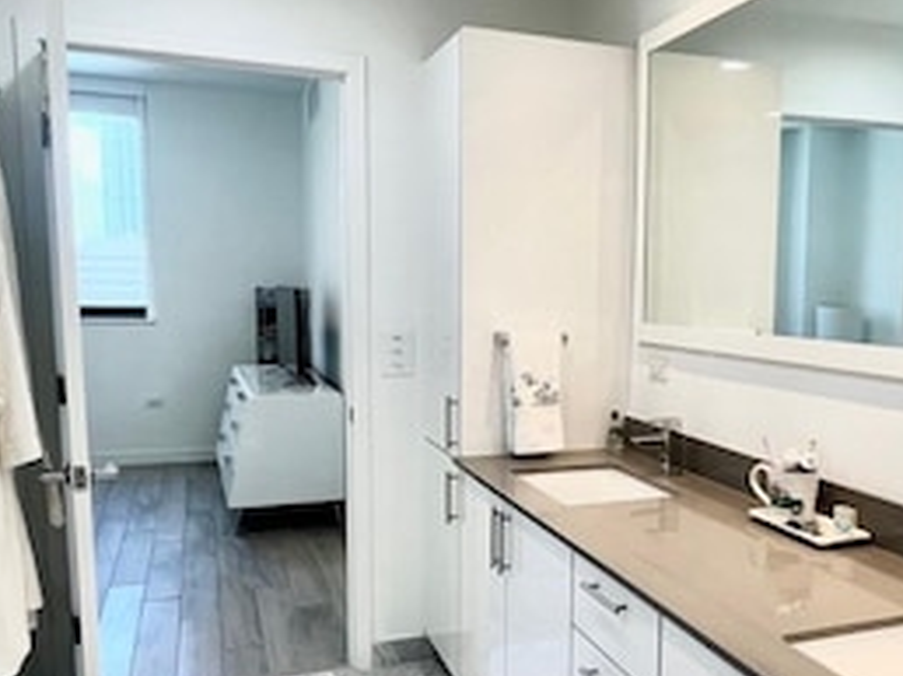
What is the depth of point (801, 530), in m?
2.090
